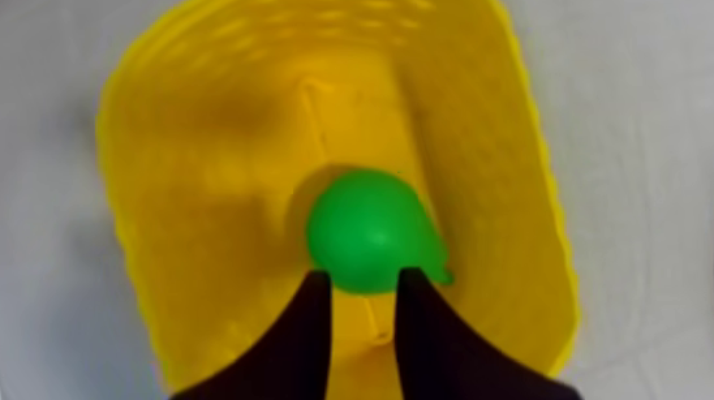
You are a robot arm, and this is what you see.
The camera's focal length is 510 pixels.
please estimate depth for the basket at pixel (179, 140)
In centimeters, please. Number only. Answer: 25.1
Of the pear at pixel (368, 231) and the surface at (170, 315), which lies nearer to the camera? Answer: surface at (170, 315)
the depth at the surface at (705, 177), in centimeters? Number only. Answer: 29.4
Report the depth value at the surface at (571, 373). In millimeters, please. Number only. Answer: 308
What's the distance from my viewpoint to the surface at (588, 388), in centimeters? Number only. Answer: 30.7
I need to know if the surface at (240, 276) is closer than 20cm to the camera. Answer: Nope
